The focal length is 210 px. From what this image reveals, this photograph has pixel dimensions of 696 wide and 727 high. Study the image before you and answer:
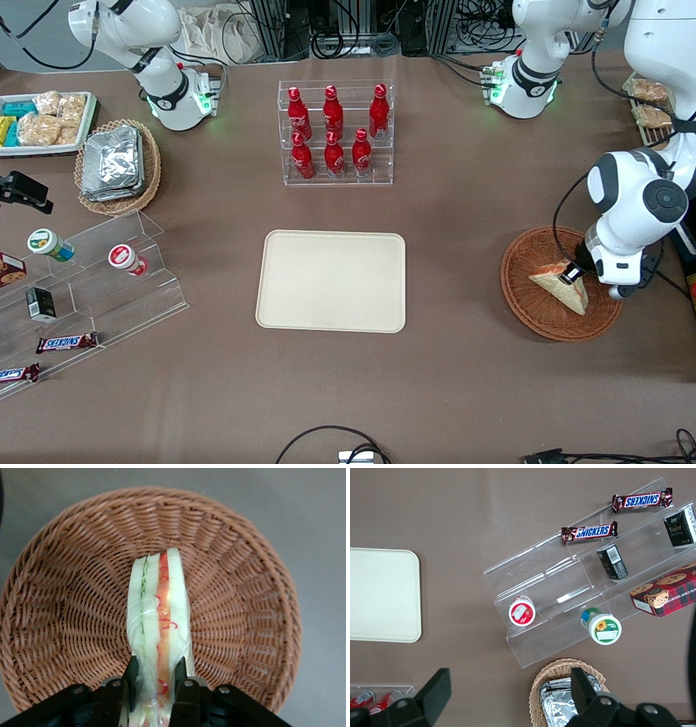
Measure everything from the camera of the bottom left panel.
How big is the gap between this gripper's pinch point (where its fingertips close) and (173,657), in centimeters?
2.5

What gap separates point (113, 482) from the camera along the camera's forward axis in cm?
23.5

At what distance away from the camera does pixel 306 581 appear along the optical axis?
0.257m

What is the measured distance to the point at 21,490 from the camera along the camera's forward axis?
0.232 m

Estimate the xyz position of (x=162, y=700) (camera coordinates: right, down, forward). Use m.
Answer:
(-0.008, 0.067, 0.141)

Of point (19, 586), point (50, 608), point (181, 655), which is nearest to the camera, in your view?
point (181, 655)

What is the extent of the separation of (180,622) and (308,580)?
0.645ft

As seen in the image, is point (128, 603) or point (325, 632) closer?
point (128, 603)

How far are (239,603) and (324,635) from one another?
0.126m

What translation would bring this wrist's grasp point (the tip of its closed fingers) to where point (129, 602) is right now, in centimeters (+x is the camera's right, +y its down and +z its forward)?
(-2.3, -5.1, 0.4)

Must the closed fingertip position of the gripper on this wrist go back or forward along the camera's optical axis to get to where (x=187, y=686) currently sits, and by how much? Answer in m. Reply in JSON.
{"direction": "back", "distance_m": 0.050}

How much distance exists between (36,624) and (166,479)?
0.212 metres

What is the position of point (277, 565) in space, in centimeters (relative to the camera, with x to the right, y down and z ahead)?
(9.7, -3.4, 19.7)

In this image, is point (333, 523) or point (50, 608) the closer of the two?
point (50, 608)

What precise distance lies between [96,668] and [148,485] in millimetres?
219

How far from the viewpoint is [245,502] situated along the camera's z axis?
244 millimetres

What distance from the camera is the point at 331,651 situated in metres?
0.268

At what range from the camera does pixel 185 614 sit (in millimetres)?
158

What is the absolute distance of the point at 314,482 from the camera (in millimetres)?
246

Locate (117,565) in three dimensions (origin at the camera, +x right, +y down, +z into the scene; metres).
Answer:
(-0.063, -0.038, 0.232)

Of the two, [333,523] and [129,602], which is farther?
[333,523]

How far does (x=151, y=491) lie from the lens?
0.187 metres

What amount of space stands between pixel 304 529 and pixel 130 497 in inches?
8.09

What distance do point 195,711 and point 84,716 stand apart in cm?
5.7

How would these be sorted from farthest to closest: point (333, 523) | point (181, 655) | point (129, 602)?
point (333, 523), point (129, 602), point (181, 655)

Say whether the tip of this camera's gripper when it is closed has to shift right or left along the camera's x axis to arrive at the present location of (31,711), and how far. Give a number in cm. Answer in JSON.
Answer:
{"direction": "left", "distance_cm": 5.1}

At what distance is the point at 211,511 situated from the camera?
7.44 inches
